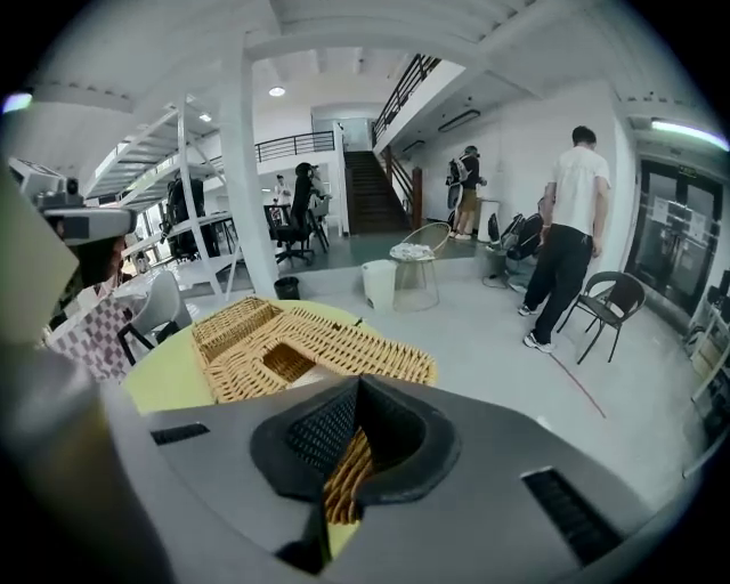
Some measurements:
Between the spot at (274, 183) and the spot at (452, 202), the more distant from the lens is the spot at (274, 183).
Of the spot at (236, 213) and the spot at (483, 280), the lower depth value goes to the spot at (236, 213).
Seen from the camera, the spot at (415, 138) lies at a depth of 3.71 meters.
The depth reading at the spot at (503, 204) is 2.28 meters.
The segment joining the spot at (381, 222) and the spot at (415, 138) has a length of 2.89 meters.
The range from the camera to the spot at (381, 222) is 3.53 meters.
